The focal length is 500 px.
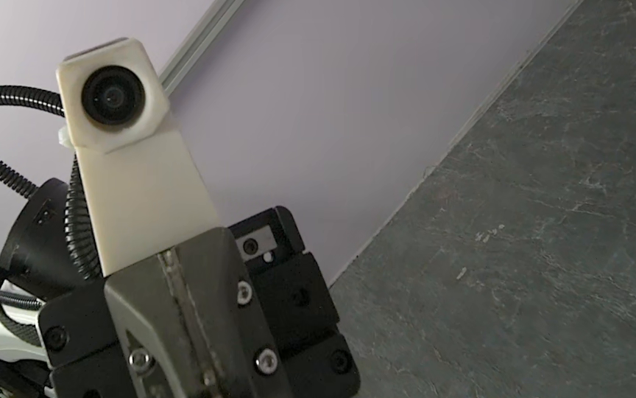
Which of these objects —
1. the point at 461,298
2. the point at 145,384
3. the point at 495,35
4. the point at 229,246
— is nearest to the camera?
the point at 145,384

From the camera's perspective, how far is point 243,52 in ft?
2.262

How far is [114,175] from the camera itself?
0.161 meters

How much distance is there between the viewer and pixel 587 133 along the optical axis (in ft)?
2.102

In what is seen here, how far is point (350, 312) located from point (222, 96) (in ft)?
1.118

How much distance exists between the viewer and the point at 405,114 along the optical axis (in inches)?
31.18

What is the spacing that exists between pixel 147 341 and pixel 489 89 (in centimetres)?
78.2

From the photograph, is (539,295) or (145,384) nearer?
(145,384)

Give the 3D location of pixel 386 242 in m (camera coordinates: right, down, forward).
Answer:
(0.092, 0.055, 0.778)

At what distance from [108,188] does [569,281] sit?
0.510 meters

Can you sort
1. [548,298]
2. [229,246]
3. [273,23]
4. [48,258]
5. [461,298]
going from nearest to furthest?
[229,246]
[48,258]
[548,298]
[461,298]
[273,23]

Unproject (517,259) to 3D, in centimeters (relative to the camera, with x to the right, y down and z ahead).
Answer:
(20.8, 5.7, 61.2)

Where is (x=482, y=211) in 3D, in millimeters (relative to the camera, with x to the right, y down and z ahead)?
(196, 9, 684)

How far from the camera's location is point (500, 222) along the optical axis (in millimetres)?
657

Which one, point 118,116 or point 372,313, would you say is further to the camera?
point 372,313

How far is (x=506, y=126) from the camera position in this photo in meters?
0.736

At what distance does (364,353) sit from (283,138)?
0.295m

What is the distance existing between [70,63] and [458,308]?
55.7 centimetres

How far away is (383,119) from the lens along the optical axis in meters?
0.784

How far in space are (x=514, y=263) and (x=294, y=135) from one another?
1.045ft

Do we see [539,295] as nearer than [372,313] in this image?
Yes

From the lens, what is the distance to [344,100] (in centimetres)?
75.7

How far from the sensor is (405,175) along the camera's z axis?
2.697ft
